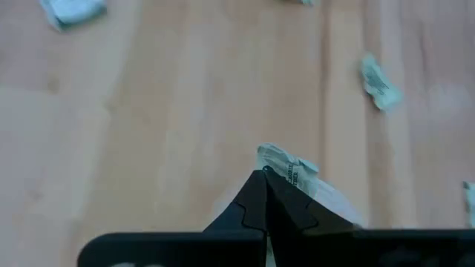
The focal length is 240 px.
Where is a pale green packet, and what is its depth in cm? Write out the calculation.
Position in the image: (387, 95)
Endpoints: (361, 64), (393, 104)
Size in pixels = √((393 − 361)² + (104 − 64)²) = 51 px
Real size ≈ 5.3 cm
Distance from the camera = focal length × real size ÷ size in pixels = 240 × 5.3 ÷ 51 = 24.9 cm
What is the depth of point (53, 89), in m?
0.204
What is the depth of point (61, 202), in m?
0.183
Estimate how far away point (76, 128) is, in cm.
19.8
